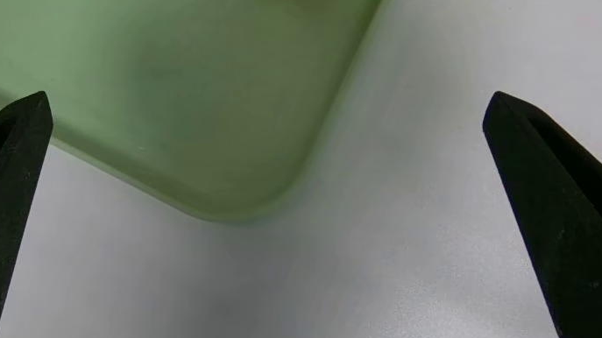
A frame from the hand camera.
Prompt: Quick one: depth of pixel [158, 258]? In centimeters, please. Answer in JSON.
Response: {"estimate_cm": 22.0}

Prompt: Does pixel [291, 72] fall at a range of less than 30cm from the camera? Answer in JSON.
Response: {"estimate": true}

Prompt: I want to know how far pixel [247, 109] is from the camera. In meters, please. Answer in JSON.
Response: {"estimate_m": 0.214}

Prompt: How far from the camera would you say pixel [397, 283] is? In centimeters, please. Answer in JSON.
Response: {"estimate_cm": 21.5}

